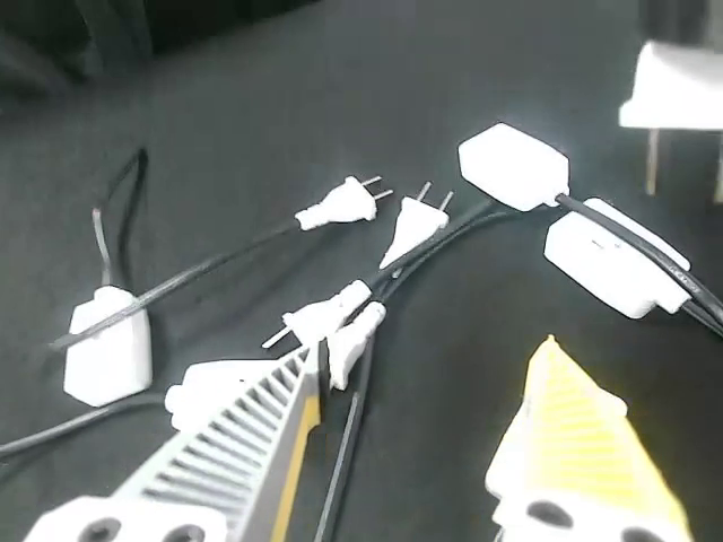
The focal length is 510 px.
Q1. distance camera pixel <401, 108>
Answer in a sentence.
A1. Relative to the camera, pixel <401, 108> sits at a depth of 29.9 centimeters.

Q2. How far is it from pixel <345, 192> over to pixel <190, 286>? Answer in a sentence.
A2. Measured point to point, pixel <345, 192> and pixel <190, 286> are 9.1 centimeters apart.

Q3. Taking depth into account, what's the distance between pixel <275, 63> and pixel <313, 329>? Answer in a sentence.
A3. Measured point to point, pixel <275, 63> and pixel <313, 329> are 20.6 centimeters apart.

